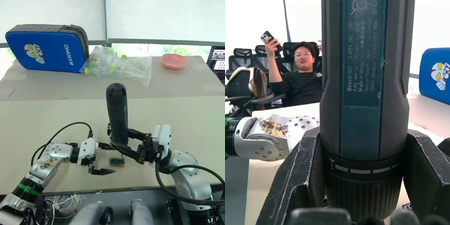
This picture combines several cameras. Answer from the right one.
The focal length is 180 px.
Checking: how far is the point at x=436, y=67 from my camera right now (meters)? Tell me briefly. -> The distance between the lens and the point at x=436, y=67 is 0.651 m.
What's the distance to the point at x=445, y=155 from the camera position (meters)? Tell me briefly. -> The point at x=445, y=155 has a depth from the camera of 0.061 m.
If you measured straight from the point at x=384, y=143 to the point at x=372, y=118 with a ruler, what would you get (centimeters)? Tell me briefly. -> Between the point at x=384, y=143 and the point at x=372, y=118, the distance is 1.1 cm.
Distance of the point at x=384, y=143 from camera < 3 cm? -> No.
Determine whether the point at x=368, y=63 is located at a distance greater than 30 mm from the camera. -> Yes.
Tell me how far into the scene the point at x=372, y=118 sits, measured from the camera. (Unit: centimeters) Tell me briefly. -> From the lens, the point at x=372, y=118 is about 6.4 cm away.
